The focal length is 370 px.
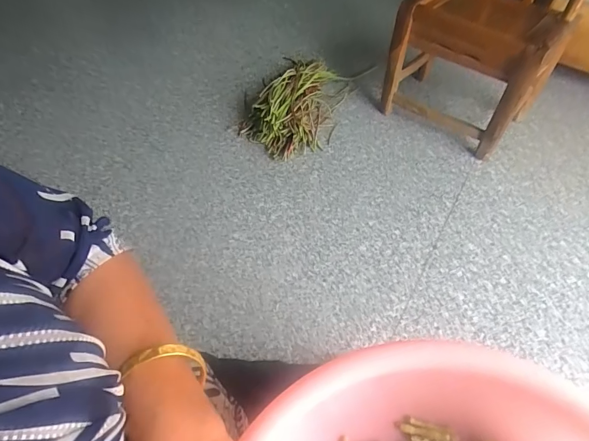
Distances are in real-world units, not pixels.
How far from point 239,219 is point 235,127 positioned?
322 mm

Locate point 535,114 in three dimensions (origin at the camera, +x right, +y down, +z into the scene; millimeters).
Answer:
(755, -334, 1164)

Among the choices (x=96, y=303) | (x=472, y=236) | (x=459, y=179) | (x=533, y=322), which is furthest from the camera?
(x=459, y=179)

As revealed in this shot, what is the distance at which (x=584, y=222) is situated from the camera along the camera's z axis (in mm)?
919

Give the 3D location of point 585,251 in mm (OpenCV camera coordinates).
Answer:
(680, 73, 867)

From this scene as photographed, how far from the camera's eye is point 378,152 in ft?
3.458

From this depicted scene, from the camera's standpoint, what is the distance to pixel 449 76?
129.1cm

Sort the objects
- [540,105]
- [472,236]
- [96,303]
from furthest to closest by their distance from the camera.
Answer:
[540,105] → [472,236] → [96,303]

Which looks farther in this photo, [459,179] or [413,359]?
[459,179]

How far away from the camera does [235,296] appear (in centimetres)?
78.7

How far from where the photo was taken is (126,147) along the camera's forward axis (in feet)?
3.357

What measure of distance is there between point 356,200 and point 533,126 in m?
0.651

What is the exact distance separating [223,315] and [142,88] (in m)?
0.860

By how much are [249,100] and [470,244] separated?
0.784 metres

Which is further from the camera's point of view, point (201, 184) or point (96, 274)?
point (201, 184)

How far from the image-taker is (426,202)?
37.30 inches

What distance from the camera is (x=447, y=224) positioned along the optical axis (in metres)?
0.906

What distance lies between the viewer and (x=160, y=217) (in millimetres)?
895

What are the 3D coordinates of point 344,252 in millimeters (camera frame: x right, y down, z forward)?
(114, 74, 851)

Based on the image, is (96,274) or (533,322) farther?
(533,322)

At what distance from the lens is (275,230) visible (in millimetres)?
879

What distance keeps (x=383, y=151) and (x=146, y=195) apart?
25.65 inches

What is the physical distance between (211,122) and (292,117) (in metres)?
0.256
